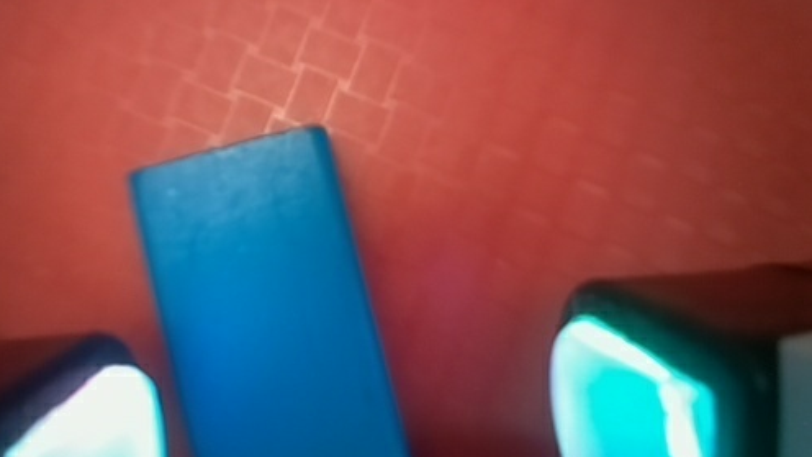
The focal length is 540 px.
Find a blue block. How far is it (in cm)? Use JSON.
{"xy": [288, 403], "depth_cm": 6.7}
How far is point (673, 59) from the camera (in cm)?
8.8
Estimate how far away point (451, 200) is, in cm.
8.7
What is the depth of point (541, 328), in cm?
8.5
